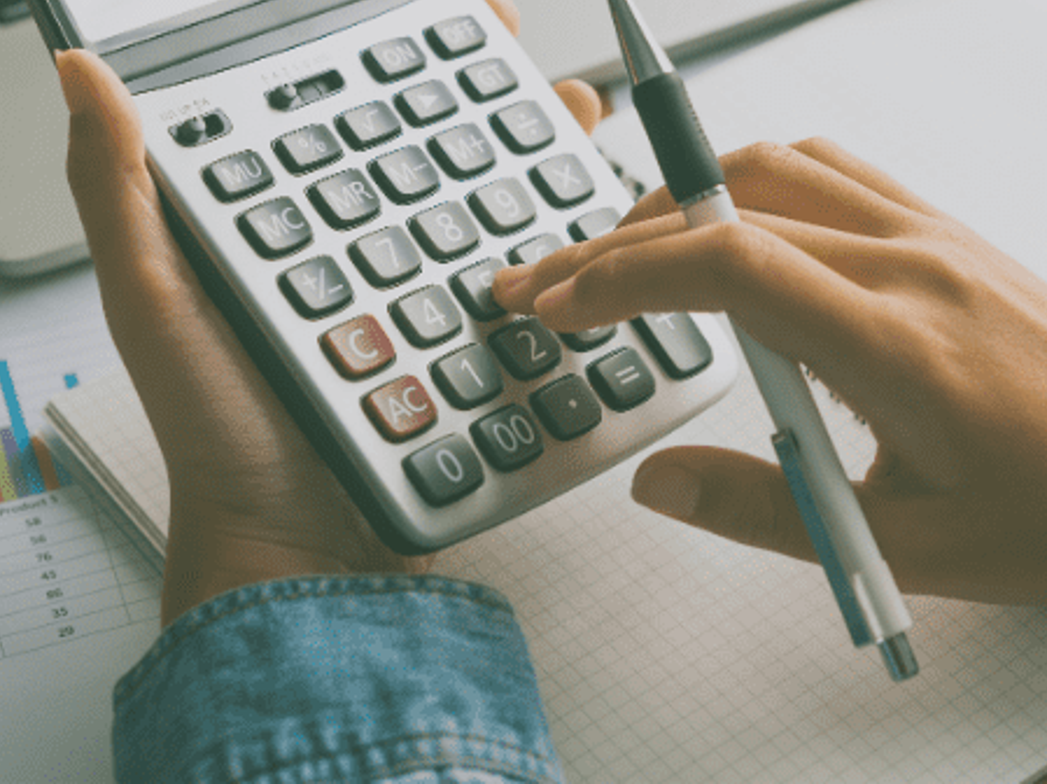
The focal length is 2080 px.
The physical length of the pen clip at (821, 537) comes to roughly 40 millimeters.
The depth of the hand holding calculator at (341, 134) is 436 millimeters.
The black pen grip at (677, 136) is approximately 10 millimeters in width.
